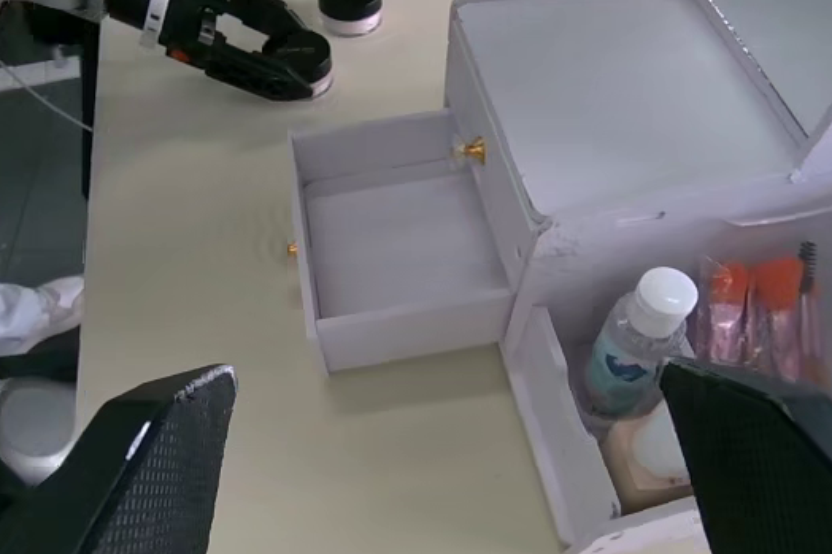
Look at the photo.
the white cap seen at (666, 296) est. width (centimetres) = 2.3
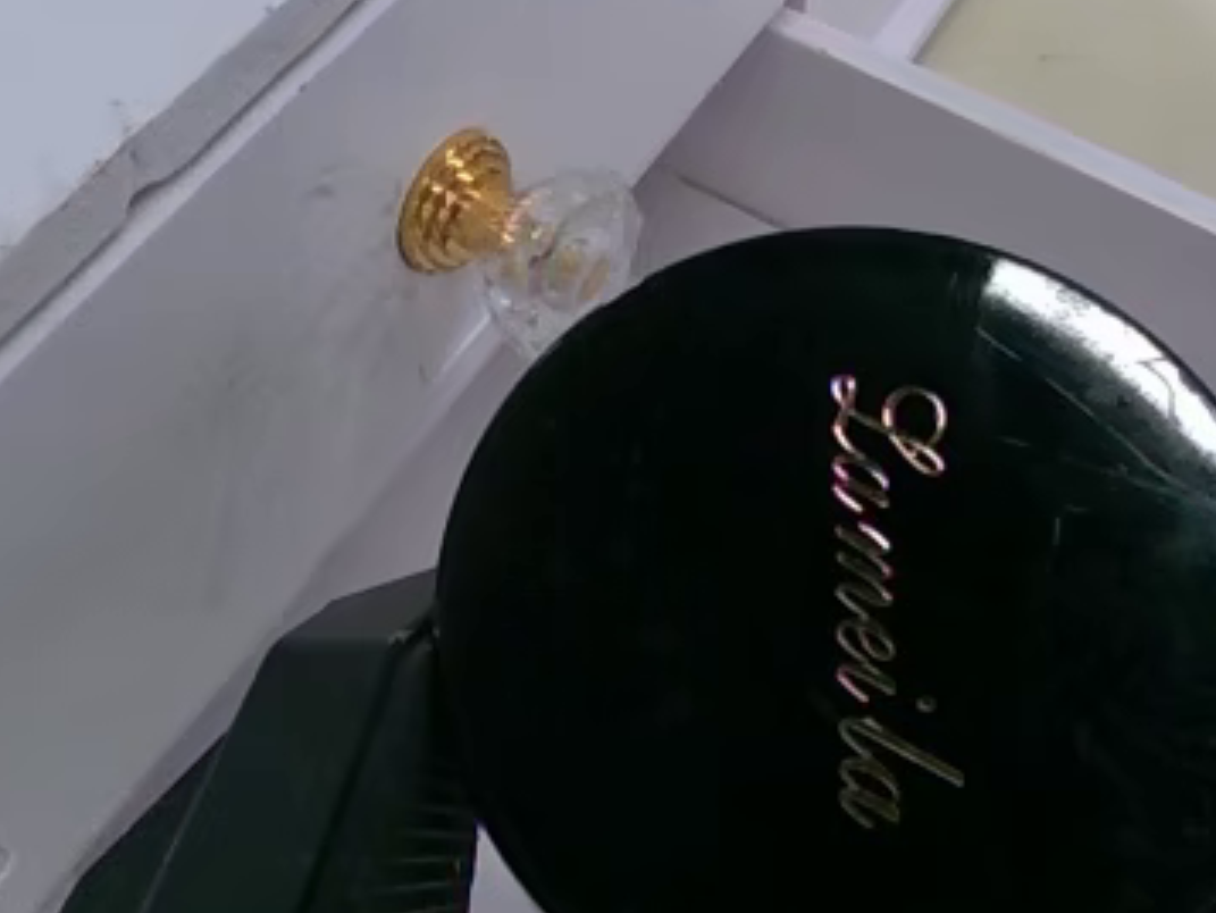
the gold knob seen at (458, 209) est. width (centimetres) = 1.0
